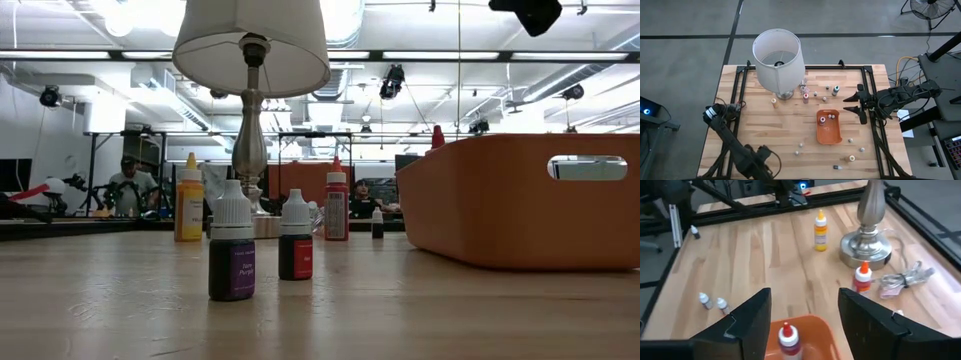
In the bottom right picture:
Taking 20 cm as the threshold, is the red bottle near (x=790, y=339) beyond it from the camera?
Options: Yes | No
Yes
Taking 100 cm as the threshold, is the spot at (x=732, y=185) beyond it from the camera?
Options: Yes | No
Yes
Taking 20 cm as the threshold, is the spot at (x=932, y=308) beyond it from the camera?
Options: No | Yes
Yes
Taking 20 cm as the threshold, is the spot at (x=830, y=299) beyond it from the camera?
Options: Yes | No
Yes
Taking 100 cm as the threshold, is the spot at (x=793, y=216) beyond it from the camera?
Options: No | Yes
No
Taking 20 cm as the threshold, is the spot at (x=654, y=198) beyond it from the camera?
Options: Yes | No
Yes
